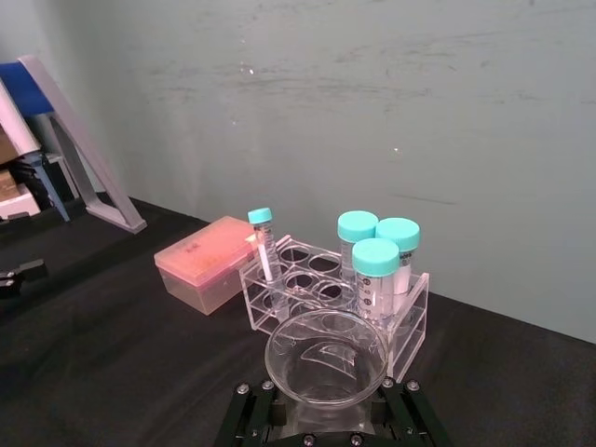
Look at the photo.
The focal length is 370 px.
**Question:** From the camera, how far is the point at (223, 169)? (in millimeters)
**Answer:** 974 mm.

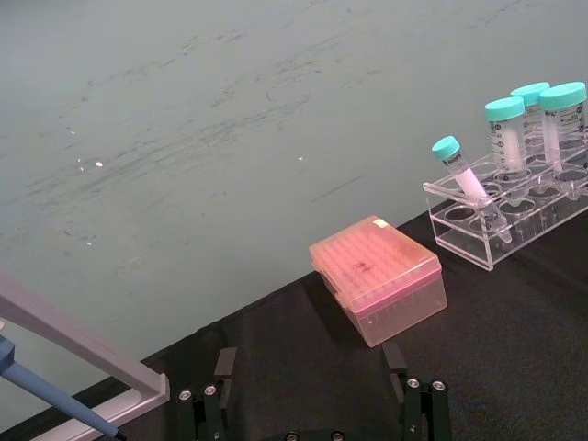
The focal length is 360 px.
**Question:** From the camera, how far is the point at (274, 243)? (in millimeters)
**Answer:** 725 mm.

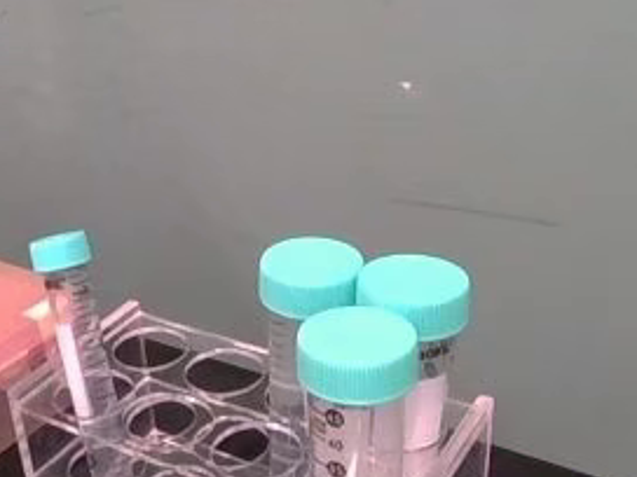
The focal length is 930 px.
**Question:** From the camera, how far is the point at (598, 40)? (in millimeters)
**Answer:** 605 mm.

